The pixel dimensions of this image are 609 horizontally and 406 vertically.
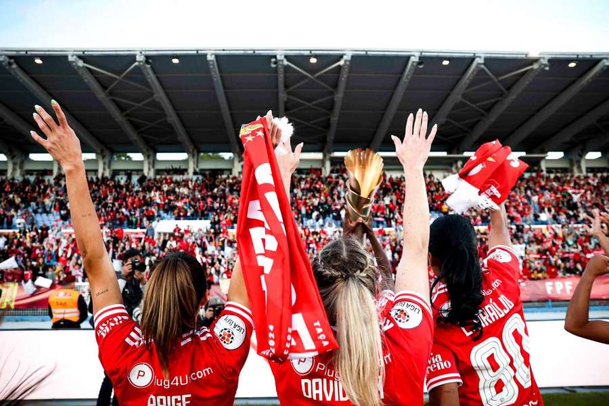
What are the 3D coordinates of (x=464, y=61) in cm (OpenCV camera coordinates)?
(733, -649, 1772)

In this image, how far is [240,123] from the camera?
22531mm

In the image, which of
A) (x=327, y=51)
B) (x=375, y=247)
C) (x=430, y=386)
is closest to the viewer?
(x=430, y=386)

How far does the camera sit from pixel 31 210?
21.9 m

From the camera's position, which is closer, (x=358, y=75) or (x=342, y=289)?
(x=342, y=289)

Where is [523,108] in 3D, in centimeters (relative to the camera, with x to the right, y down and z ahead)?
(1237, -533, 2186)

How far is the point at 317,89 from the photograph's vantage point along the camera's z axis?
64.1 ft

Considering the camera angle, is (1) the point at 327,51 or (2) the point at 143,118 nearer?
(1) the point at 327,51

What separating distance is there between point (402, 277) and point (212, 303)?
3.85 m

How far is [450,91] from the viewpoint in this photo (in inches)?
778

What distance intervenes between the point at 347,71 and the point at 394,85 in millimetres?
2920

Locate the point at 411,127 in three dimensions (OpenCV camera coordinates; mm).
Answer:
(496, -349, 1789)

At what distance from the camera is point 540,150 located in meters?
26.7

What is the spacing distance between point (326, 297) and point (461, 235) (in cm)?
91

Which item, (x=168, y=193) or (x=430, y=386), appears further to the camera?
(x=168, y=193)

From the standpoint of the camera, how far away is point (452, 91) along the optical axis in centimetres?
1964

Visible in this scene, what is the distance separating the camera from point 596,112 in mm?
21906

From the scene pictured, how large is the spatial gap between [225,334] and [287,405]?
0.38m

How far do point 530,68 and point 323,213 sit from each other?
12.1 m

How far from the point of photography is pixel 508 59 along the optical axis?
1780 cm

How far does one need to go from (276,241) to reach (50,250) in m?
19.3

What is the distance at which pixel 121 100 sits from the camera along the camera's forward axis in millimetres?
19484

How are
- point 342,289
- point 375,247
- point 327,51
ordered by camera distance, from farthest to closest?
point 327,51
point 375,247
point 342,289
